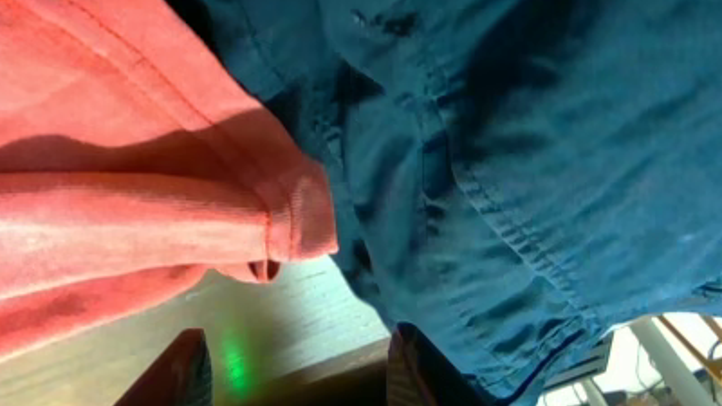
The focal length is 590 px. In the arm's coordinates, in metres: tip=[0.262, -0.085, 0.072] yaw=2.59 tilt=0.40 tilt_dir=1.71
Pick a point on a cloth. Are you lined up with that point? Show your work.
Cloth: pixel (6, 159)
Spot straight below the gripper: (224, 116)
Offset right in the picture: about -0.054 m
Offset up in the picture: about -0.006 m
Picture right, in the arm's axes = (cos(yaw), sin(yaw)) = (cos(2.59), sin(2.59)) = (-0.852, 0.524)
Picture up, in the arm's axes = (-sin(yaw), cos(yaw)) = (-0.524, -0.852)
Move = offset right * picture right + offset up * picture up = -0.054 * (-0.852, 0.524) + (-0.006) * (-0.524, -0.852) = (0.049, -0.023) m
Goal = tip + move = (0.262, -0.085) + (0.049, -0.023) = (0.311, -0.108) m
Distance to move = sqrt(0.049^2 + (-0.023)^2) = 0.054 m
Lined up (within 0.02 m)? 0.054 >= 0.02, so no
